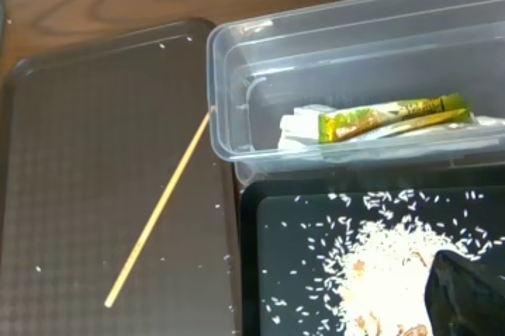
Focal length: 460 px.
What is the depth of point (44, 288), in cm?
50.3
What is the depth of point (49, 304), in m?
0.495
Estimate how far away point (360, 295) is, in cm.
40.6
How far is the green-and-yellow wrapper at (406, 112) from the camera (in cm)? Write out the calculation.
Real span ≈ 12.8 cm
Edges: (320, 129), (463, 101)
Span in pixels = √((463 - 320)² + (129 - 101)²) = 146 px
Distance from the camera = focal length × real span / span in pixels = 460 × 12.8 / 146 = 40.3 cm
